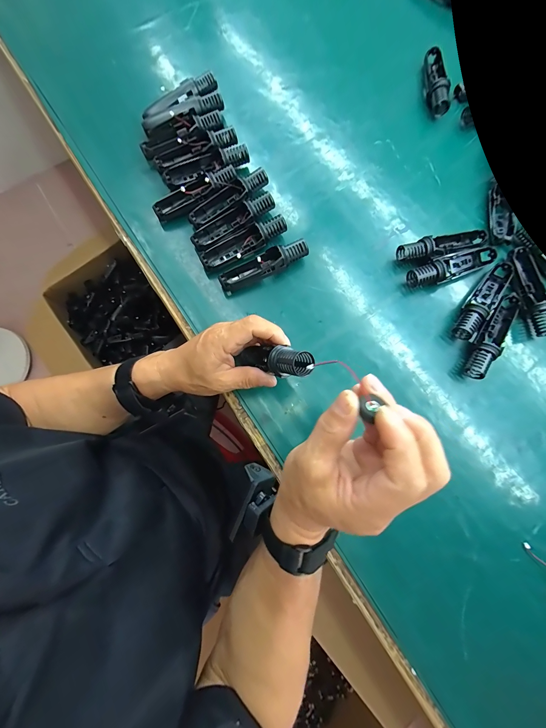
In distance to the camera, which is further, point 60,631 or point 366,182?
point 366,182

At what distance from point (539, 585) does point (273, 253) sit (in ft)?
1.610

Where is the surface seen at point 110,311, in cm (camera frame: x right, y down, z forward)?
(-50.3, -16.2, 89.6)

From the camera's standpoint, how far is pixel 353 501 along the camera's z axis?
18.3cm

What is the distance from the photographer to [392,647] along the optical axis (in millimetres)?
307

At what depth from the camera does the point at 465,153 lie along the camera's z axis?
447 mm

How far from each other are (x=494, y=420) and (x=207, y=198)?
0.474 m

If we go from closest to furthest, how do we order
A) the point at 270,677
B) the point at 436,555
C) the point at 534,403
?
the point at 270,677 < the point at 436,555 < the point at 534,403

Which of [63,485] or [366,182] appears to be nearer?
[63,485]

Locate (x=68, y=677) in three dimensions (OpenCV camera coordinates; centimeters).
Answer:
(-11.4, 17.5, 16.2)

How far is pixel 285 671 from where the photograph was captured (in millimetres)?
248

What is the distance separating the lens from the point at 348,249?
1.335ft

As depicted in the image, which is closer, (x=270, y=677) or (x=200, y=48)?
(x=270, y=677)

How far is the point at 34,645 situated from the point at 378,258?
47.9cm

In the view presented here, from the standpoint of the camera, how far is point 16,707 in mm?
138

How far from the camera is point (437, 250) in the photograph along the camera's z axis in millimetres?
378

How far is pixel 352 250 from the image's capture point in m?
0.407

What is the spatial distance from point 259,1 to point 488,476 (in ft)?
2.613

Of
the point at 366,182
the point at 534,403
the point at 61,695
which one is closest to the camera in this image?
the point at 61,695

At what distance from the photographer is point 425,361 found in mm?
375

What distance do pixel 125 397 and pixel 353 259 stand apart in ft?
1.120

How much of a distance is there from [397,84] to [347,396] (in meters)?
0.564

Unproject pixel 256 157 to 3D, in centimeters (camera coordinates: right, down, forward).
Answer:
(-2.5, -31.0, 43.4)
